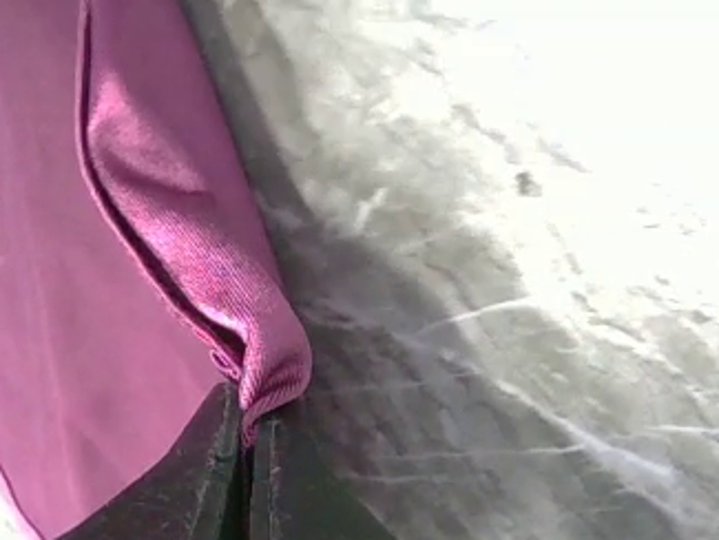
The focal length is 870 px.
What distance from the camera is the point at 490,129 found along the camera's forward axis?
0.463 feet

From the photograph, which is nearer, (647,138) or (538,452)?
(647,138)

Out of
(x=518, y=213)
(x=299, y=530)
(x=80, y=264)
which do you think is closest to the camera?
(x=299, y=530)

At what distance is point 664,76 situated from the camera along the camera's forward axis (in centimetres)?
12.0

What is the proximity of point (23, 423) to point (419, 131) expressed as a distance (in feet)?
0.697

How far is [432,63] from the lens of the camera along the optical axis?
14.6 cm

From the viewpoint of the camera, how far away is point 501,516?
159 mm

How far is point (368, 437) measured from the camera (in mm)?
179

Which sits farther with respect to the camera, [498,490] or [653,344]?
[498,490]

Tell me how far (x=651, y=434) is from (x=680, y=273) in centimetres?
2.6

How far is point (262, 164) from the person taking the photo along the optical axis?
0.596ft

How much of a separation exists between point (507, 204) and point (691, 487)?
5.1 cm

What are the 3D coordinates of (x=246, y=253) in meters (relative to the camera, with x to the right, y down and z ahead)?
(-0.022, -0.003, 0.165)

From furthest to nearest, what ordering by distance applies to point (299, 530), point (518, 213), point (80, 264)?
point (80, 264) → point (518, 213) → point (299, 530)

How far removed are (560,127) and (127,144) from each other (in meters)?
0.083

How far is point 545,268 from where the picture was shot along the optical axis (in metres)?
0.140

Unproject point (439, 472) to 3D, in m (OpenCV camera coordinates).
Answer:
(0.015, 0.039, 0.167)

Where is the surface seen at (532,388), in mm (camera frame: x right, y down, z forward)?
(29, 20, 147)

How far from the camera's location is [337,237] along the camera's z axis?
17.1cm

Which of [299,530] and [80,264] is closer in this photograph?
[299,530]

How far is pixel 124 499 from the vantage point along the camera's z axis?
9.2 centimetres

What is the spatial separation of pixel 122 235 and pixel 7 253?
0.355 ft

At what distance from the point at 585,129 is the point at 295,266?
2.83 inches
